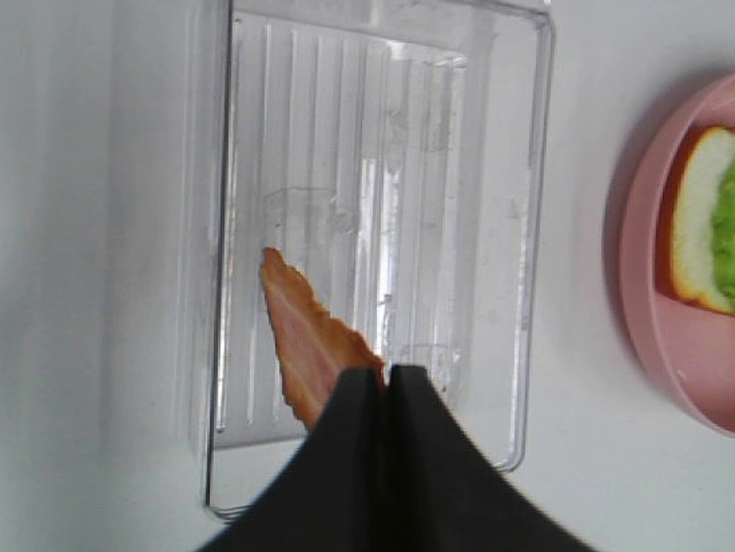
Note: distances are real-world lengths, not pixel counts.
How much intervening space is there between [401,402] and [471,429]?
23.8 cm

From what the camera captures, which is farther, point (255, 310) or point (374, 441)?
point (255, 310)

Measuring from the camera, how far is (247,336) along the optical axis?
0.891ft

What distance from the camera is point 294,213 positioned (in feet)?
0.90

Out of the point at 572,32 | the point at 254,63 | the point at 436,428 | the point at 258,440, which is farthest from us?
the point at 572,32

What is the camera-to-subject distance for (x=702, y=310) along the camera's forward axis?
38.7 centimetres

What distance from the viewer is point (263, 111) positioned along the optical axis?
0.862ft

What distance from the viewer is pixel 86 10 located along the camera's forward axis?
0.23m

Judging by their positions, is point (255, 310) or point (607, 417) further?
point (607, 417)

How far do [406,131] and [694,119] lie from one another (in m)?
0.17

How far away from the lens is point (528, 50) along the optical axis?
1.044 ft

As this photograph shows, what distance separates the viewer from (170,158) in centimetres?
24.9

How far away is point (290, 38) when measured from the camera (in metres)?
0.26

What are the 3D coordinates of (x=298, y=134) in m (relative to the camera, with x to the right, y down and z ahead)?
(-0.028, -0.059, 0.270)

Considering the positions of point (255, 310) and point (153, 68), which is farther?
point (255, 310)

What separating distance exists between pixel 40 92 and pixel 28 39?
0.059ft

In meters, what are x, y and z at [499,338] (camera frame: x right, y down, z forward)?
(0.066, 0.031, 0.331)

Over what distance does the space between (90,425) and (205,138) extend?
0.12 meters

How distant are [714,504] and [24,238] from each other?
415 millimetres

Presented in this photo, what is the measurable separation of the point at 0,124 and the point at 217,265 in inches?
3.41

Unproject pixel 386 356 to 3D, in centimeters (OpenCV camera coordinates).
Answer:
(0.9, 3.6, 30.2)

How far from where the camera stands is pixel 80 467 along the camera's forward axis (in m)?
0.25

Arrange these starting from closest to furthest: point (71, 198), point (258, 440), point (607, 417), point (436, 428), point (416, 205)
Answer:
point (436, 428)
point (71, 198)
point (258, 440)
point (416, 205)
point (607, 417)
